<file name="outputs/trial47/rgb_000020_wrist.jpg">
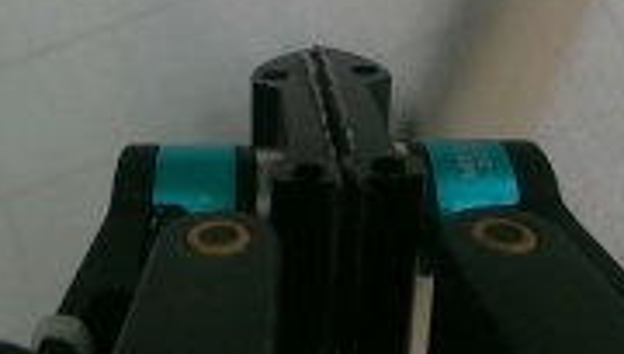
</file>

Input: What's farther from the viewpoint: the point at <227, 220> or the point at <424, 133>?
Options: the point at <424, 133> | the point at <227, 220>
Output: the point at <424, 133>
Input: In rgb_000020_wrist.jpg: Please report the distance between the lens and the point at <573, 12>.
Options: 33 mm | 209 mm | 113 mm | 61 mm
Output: 113 mm
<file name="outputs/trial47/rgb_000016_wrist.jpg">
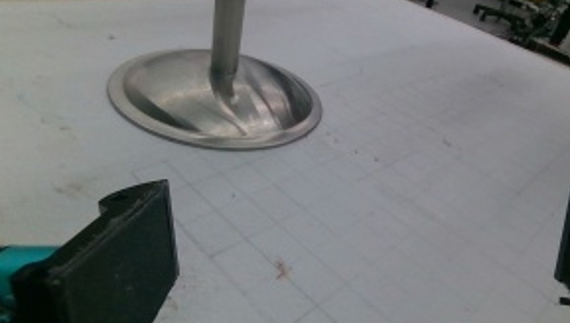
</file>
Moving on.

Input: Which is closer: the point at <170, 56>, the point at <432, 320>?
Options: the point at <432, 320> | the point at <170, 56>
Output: the point at <432, 320>
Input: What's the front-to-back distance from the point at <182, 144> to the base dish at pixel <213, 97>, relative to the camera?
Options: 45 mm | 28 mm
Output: 45 mm
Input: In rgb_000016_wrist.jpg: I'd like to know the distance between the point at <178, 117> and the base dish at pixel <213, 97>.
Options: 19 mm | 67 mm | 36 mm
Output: 36 mm
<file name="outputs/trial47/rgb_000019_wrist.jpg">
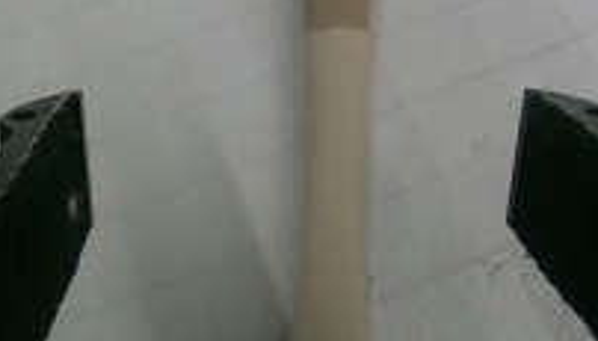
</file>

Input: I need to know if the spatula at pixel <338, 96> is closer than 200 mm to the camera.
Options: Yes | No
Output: Yes
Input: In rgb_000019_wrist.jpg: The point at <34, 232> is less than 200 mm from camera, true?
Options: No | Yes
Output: Yes
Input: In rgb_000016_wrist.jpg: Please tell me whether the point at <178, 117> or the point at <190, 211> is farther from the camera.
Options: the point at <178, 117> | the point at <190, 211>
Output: the point at <178, 117>
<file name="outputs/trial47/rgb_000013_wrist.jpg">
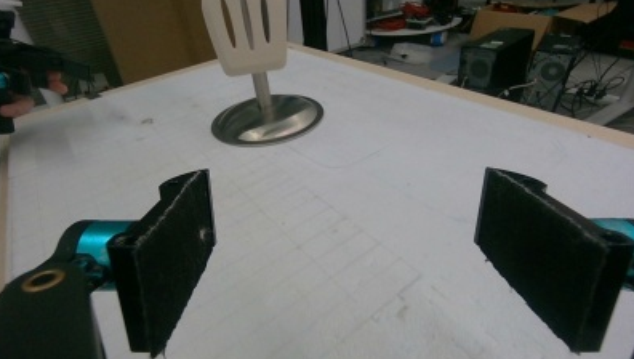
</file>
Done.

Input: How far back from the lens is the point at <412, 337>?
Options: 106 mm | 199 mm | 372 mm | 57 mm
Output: 199 mm
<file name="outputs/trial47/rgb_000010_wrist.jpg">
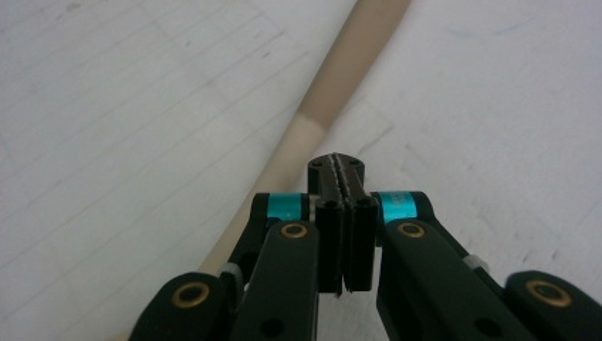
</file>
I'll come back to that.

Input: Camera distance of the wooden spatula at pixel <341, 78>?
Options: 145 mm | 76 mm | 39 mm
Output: 145 mm
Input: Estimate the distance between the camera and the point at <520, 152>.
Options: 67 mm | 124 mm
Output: 124 mm
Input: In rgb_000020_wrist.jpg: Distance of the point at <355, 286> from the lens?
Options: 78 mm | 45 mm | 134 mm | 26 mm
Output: 78 mm
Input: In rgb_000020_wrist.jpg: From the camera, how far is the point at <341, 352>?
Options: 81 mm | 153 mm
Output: 81 mm
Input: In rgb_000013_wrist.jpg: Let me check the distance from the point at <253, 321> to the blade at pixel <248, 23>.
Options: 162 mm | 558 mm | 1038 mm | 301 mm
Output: 301 mm
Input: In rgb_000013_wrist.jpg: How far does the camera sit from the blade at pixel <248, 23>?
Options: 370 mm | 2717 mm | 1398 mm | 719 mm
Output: 370 mm
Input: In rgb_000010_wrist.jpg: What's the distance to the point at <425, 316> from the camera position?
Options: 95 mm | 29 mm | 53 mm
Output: 53 mm
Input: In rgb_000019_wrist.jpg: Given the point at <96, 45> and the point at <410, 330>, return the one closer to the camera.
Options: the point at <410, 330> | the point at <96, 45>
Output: the point at <410, 330>
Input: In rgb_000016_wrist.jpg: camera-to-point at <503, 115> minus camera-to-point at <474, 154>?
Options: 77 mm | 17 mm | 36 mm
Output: 77 mm
